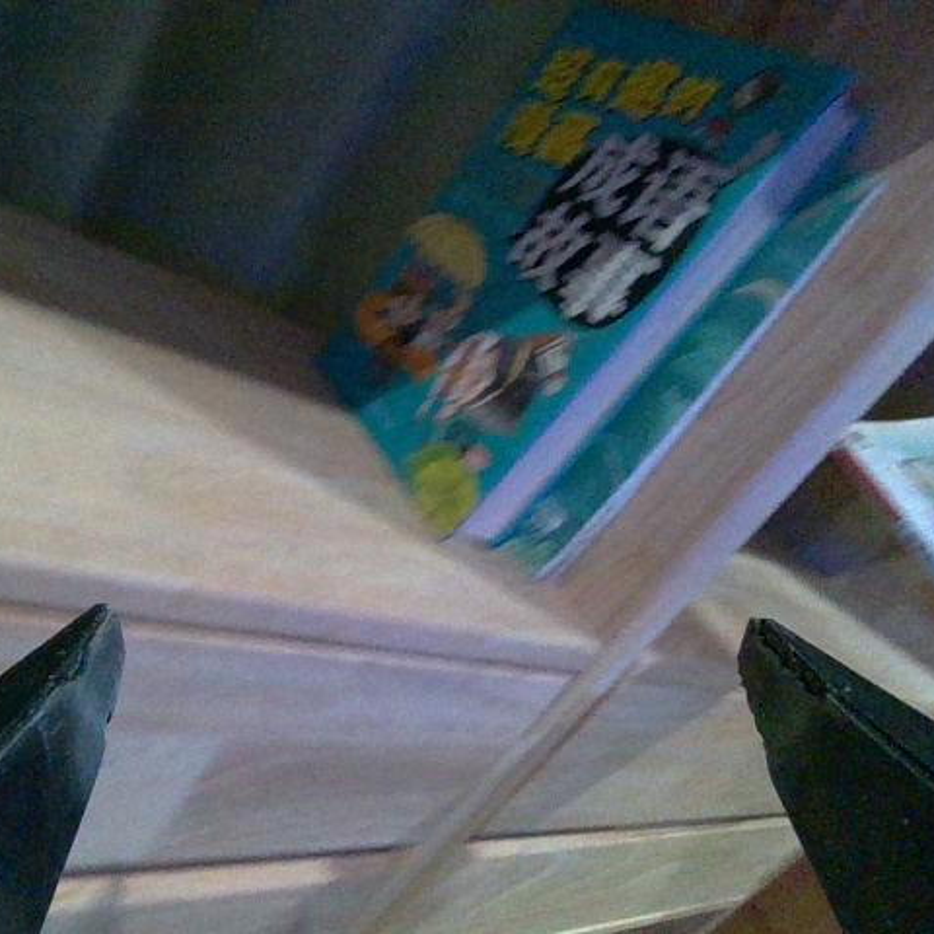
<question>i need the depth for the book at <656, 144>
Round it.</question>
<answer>I'd say 0.31 metres.</answer>
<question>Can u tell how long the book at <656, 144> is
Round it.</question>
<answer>Maybe 0.22 metres.</answer>
